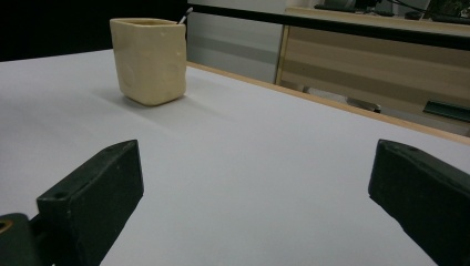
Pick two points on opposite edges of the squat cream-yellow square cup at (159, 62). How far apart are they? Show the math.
Physical size ≈ 9.7 cm
Endpoints: (115, 62), (185, 62)
Size in the image = 185 - 115 = 70 px
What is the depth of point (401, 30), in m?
0.88
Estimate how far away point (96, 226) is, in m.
0.07
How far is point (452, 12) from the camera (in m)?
1.43
